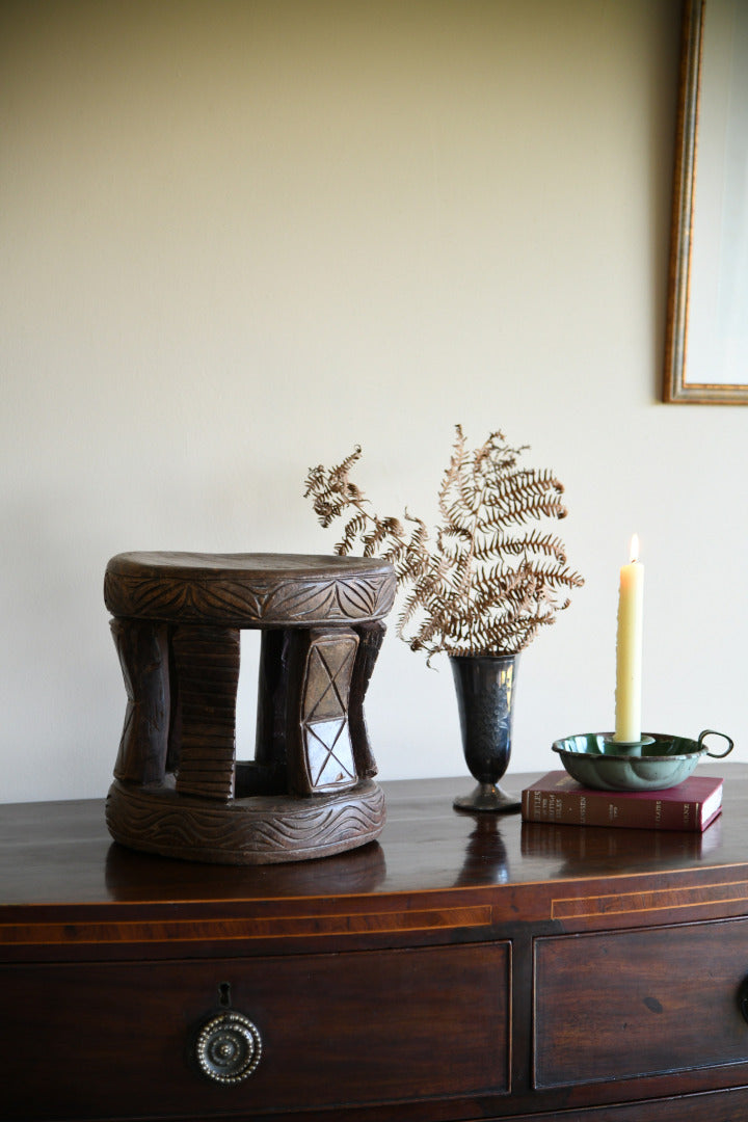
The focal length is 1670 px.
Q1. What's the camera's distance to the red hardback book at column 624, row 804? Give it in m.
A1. 1.54 meters

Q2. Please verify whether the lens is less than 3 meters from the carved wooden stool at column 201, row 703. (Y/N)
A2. Y

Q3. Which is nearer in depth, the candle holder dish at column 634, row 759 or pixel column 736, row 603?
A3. the candle holder dish at column 634, row 759

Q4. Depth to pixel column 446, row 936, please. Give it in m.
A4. 1.37 meters

